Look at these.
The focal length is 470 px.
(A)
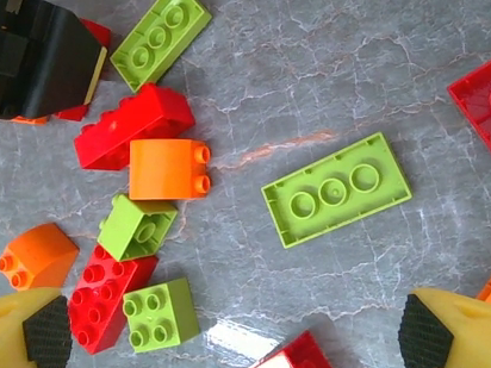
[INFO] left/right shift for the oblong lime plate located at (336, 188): right by 4.8 cm
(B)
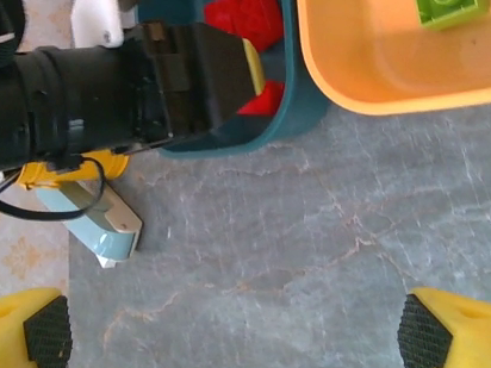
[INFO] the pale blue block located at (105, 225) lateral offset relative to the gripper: left by 13.1 cm
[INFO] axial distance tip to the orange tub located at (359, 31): 22.9 cm
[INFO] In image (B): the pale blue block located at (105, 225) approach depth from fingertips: 32.1 cm
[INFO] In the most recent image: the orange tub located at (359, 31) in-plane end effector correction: right by 8.1 cm, up by 0.1 cm
